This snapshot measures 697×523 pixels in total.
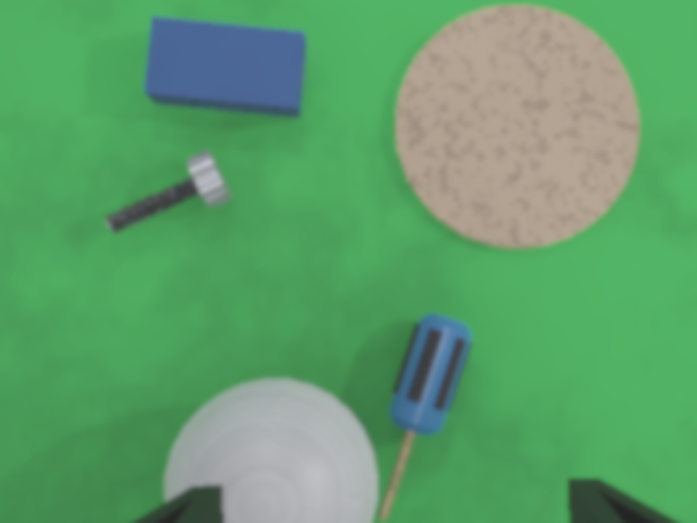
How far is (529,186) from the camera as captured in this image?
33.4cm

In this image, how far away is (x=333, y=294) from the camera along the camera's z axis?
0.336 meters

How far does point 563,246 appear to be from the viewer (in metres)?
0.337

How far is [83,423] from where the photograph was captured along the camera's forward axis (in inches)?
13.17

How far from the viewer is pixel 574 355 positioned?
0.335 m

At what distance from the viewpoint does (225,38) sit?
1.059 ft

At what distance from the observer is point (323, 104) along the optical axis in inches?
13.38

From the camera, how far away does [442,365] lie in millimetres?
316

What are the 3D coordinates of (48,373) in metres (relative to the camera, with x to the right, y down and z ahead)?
(-0.105, 0.039, 0.335)

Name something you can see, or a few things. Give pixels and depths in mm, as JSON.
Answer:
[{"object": "coaster", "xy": [516, 125], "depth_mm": 335}, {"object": "block", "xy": [225, 67], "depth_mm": 322}, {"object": "bolt", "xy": [175, 194], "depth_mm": 326}, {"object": "ball", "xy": [281, 482], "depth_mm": 268}, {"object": "screwdriver", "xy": [426, 386], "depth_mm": 315}]
